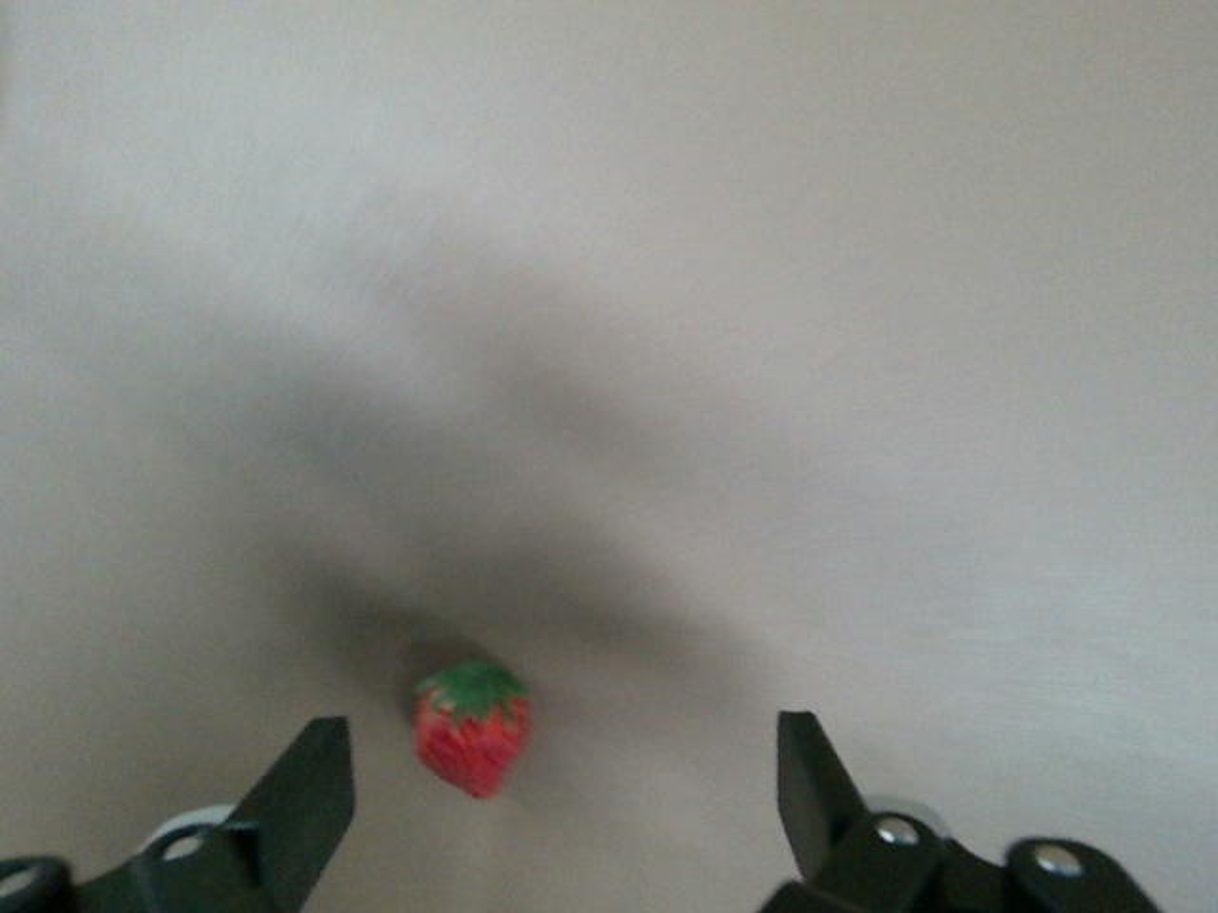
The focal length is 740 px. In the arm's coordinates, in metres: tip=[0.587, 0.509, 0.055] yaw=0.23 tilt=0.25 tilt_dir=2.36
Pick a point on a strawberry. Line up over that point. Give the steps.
Strawberry: at (472, 725)
Going straight down, the gripper lands at: (600, 679)
Gap right in the picture ≈ -0.033 m
Gap up in the picture ≈ -0.010 m
Picture right, in the arm's axes = (cos(yaw), sin(yaw)) = (cos(0.23), sin(0.23)) = (0.974, 0.228)
Picture up, in the arm's axes = (-sin(yaw), cos(yaw)) = (-0.228, 0.974)
Move = gap right × picture right + gap up × picture up = -0.033 × (0.974, 0.228) + (-0.010) × (-0.228, 0.974) = (-0.030, -0.017) m
Target = tip + move = (0.587, 0.509) + (-0.030, -0.017) = (0.557, 0.492) m
Distance to move = √((-0.030)² + (-0.017)²) = 0.034 m
Lined up to begin with (within 0.02 m)? 0.034 ≥ 0.02, so no
